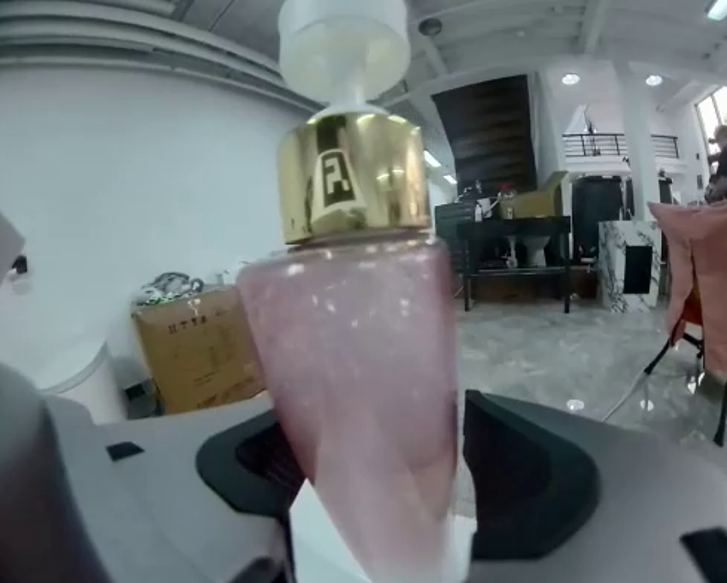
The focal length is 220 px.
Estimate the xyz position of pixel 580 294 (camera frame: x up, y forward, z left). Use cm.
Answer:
(-5.2, 174.6, -226.1)

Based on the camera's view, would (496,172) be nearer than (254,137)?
No

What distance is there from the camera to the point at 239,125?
6.008 ft

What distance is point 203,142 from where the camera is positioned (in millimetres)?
1598

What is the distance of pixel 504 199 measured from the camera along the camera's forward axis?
205.9 centimetres

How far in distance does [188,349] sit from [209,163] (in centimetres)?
166.1

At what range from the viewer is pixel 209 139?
1634 mm

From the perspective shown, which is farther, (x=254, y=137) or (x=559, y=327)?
(x=254, y=137)

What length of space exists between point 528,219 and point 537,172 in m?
2.54

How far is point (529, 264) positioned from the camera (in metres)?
2.23

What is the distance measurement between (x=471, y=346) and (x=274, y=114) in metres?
3.07

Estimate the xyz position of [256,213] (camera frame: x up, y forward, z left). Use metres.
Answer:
(0.760, 2.121, 1.077)

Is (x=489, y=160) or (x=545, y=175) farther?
(x=489, y=160)

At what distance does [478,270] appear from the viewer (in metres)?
2.19

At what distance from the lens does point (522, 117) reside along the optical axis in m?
2.22

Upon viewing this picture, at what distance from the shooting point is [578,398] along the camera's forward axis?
0.70 metres

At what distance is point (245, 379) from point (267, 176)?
6.506 feet
